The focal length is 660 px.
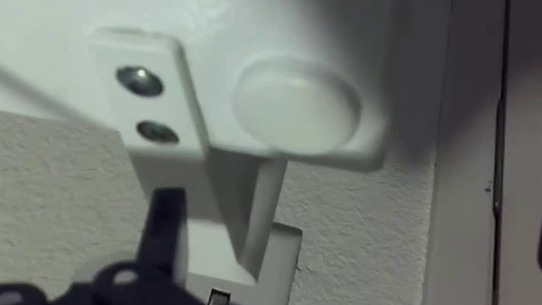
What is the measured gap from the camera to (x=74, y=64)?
0.479 ft

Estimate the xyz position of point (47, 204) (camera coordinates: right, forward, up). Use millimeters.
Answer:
(-130, 380, -30)

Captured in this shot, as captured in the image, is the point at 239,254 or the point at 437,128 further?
the point at 437,128

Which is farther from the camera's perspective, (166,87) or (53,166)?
(53,166)

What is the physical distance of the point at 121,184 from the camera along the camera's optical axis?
395 millimetres

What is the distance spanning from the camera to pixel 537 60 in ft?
1.69

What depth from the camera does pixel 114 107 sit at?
0.488 ft

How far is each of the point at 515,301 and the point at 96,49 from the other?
348 millimetres

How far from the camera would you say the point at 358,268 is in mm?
399

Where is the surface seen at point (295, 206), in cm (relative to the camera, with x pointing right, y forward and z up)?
(1.5, 41.2, -3.3)

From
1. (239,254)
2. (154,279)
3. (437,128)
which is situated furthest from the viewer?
(437,128)

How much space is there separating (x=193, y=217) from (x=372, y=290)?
0.23m

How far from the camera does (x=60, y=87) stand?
15.4 centimetres

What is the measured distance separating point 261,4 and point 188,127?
0.04 meters

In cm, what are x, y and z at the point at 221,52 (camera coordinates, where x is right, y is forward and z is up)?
(-1.0, 13.3, 2.0)

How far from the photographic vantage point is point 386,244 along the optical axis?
1.349ft

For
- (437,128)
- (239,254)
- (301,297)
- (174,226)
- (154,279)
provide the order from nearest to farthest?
(154,279), (174,226), (239,254), (301,297), (437,128)

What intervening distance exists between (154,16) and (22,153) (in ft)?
0.96

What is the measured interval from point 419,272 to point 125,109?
296 mm

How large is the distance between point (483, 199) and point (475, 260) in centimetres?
4.4

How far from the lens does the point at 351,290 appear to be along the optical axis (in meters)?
0.39

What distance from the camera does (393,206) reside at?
425 mm

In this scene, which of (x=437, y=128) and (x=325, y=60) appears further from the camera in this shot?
(x=437, y=128)
